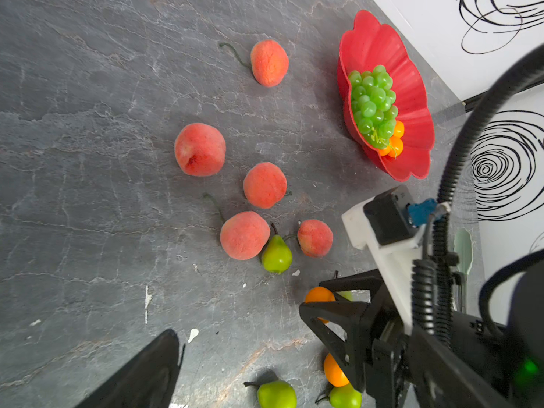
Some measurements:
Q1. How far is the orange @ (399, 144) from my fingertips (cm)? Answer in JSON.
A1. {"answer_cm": 38.8}

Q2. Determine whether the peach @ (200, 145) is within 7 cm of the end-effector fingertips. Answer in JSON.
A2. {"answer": false}

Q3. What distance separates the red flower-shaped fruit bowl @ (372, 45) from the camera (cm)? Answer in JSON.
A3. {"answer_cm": 41.3}

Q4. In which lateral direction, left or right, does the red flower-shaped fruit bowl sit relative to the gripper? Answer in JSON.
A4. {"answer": "right"}

